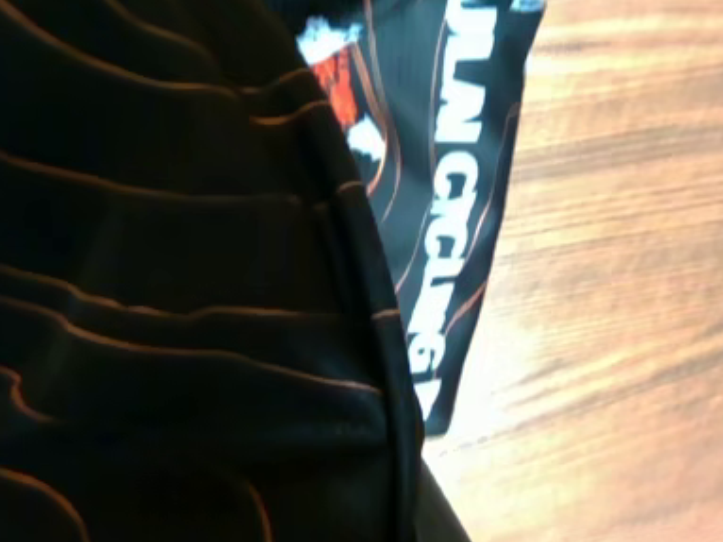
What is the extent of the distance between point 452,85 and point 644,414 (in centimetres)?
18.0

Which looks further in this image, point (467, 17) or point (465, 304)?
point (465, 304)

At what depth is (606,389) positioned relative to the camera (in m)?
0.258

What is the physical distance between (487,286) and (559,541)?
0.525 feet

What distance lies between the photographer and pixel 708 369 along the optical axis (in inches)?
10.40

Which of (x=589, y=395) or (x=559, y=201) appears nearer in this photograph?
(x=559, y=201)

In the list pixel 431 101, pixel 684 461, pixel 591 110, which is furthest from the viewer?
pixel 684 461

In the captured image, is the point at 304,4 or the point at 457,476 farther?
the point at 457,476

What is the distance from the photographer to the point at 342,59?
16.2cm

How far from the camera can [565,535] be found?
0.985 feet

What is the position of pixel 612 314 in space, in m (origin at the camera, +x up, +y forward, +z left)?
(-0.017, 0.239, -0.099)

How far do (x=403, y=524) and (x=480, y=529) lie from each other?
24.1cm

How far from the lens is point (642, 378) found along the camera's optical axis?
259 millimetres

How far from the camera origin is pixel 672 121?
8.04 inches

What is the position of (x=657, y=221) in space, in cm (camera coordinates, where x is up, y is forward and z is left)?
(1.8, 22.3, -10.9)

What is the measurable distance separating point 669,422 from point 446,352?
123 mm

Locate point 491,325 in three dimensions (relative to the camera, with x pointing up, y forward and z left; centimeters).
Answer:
(-2.1, 23.1, -4.9)

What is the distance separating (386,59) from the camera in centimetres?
16.6

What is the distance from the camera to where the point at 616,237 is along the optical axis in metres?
0.222

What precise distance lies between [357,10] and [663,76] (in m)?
0.106

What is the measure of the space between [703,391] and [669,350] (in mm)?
35

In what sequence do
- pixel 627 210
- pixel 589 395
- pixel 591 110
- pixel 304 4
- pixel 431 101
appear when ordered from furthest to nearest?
pixel 589 395 > pixel 627 210 > pixel 591 110 > pixel 431 101 > pixel 304 4

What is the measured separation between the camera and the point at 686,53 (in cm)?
19.3
